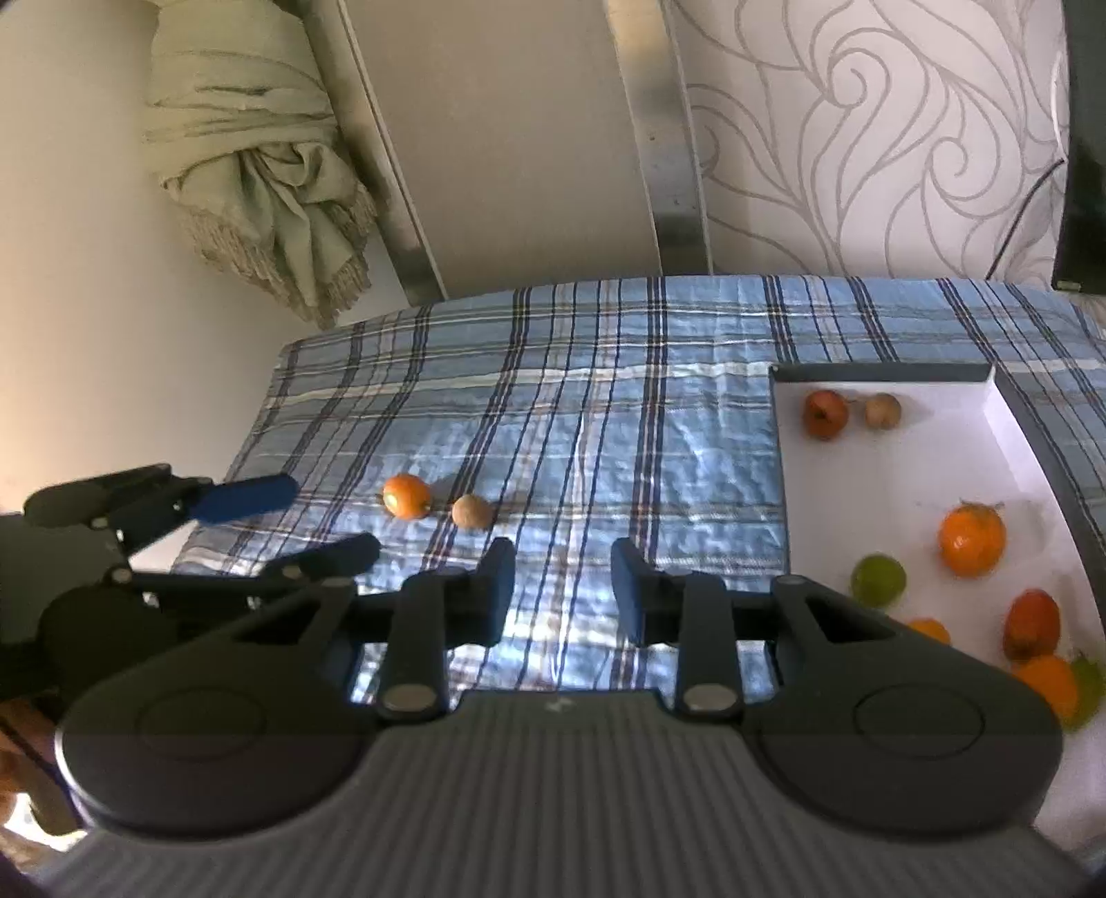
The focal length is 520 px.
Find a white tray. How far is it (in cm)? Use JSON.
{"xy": [996, 421], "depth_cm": 25.0}
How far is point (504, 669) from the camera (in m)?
0.241
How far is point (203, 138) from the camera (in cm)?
38.4
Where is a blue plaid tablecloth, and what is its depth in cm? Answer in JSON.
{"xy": [587, 429], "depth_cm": 37.0}
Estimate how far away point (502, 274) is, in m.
0.623
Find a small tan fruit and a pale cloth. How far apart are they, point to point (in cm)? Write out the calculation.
Small tan fruit: pixel (471, 512), depth: about 31.3 cm
Pale cloth: pixel (263, 173), depth: about 46.4 cm
Difference across the image: about 44.5 cm
Depth difference = 46.4 - 31.3 = 15.1 cm
Total distance = sqrt(difference across the image^2 + depth difference^2) = sqrt(44.5^2 + 15.1^2) = 47.0 cm
